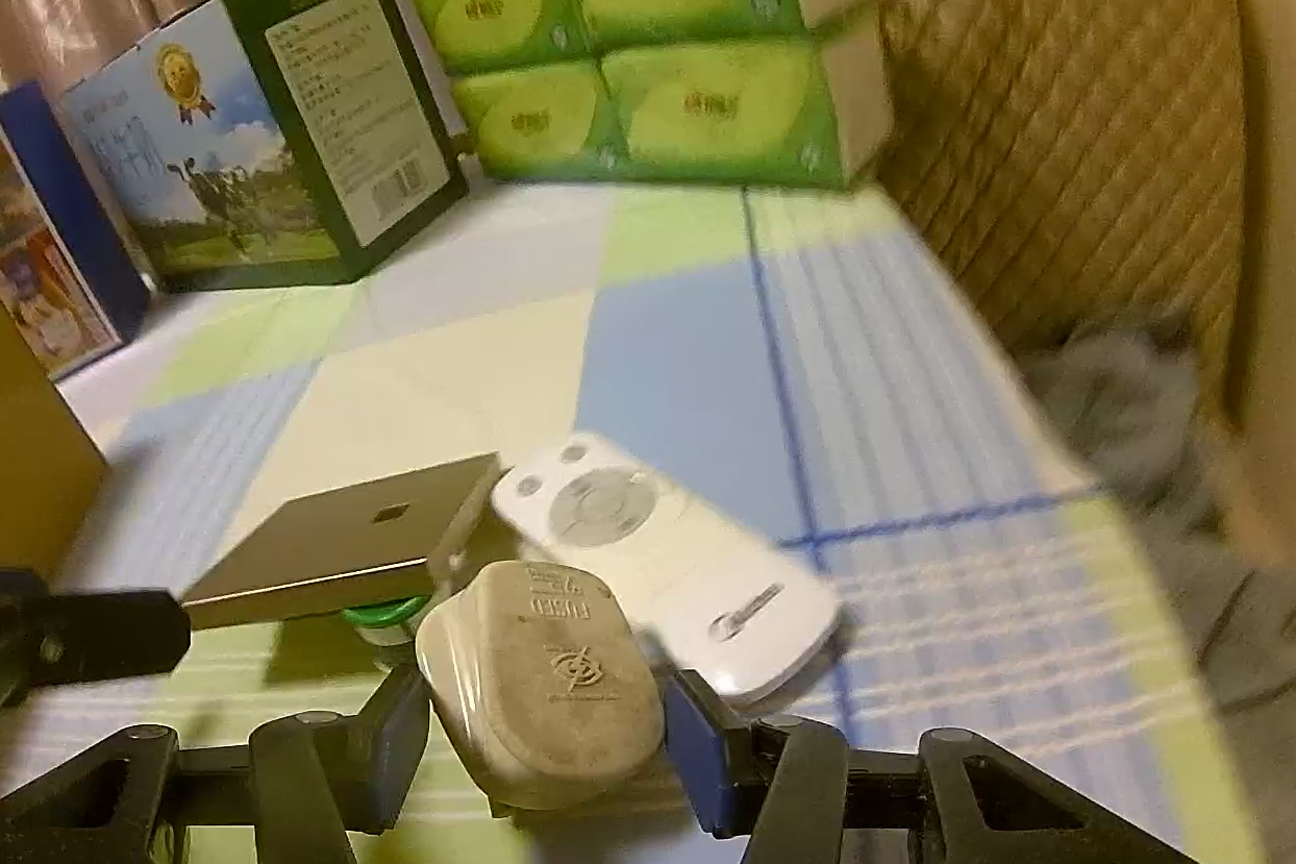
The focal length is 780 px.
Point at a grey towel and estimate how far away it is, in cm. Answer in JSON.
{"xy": [1175, 445], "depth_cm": 44.2}
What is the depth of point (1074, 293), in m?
0.508
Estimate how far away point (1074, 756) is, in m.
0.138
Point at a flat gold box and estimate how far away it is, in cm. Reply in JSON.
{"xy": [351, 544], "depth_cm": 22.1}
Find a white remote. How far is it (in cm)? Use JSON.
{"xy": [658, 556], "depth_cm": 20.4}
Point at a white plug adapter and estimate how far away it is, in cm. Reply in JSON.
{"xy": [543, 680], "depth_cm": 12.6}
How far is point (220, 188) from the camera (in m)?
0.446
